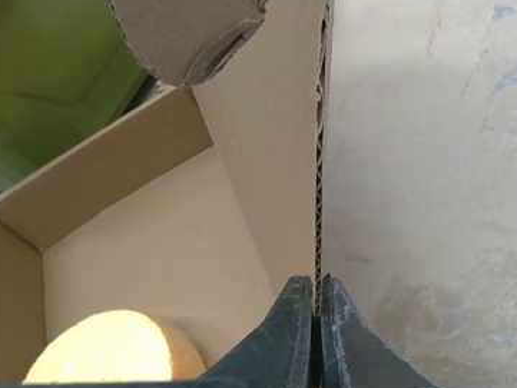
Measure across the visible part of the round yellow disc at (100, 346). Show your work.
Real size ≈ 9.0 cm
Edge pixels: (45, 348), (191, 345)
Apparent size = √((191 - 45)² + (348 - 345)²) = 146 px
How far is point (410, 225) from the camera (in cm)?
33.9
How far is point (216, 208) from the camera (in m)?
0.411
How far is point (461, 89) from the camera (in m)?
0.384
